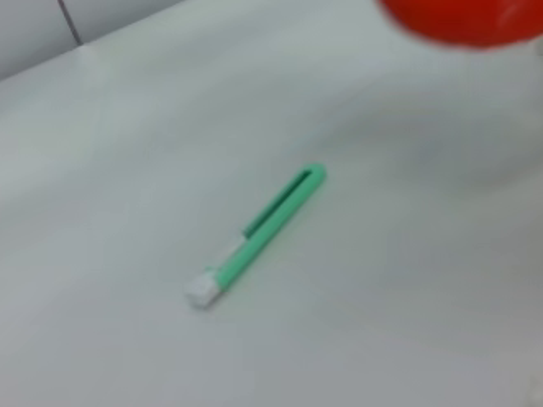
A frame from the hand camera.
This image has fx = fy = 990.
Input: What's the as-the-crow-flies distance from the surface at 220,215 to the surface at 453,161 (inches)?
Output: 5.5
Input: Figure out whether the surface at 412,192 or the surface at 104,128 is nearer the camera.
Output: surface at 412,192
Input: Check: the knife at 256,235 nearer than 9 inches to camera? Yes or no?
Output: No
Input: Between the surface at 220,215 and the surface at 33,0, what's closest to the camera?
Output: surface at 220,215
Input: What depth does the camera see the surface at 453,161 at (inches)?
Output: 22.0
Input: Checking: how far is the surface at 258,197 from my camera right now (inches)?
Output: 23.2
Input: What's the range from the camera to the surface at 95,278 (inches)?
Output: 22.6
